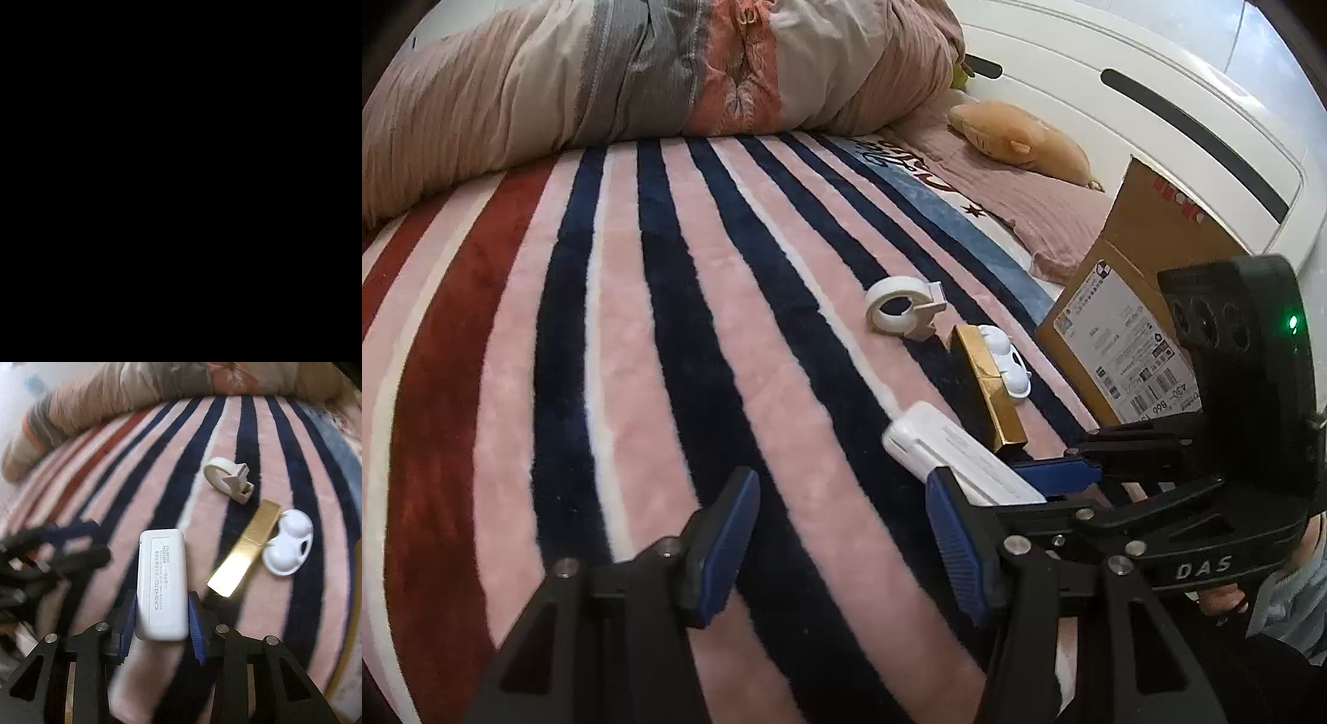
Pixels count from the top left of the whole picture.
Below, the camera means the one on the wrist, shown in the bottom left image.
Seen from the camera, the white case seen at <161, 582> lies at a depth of 11.4 centimetres.
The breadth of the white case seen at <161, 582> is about 3.4 centimetres.
